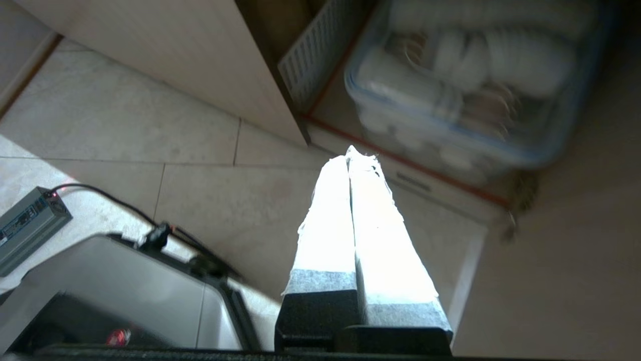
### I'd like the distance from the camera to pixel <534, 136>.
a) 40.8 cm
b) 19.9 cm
a

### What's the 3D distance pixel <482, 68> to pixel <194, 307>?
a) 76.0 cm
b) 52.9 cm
b

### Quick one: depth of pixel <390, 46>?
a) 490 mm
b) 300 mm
a

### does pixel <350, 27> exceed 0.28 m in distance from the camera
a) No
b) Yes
b

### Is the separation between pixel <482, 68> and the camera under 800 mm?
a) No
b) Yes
b

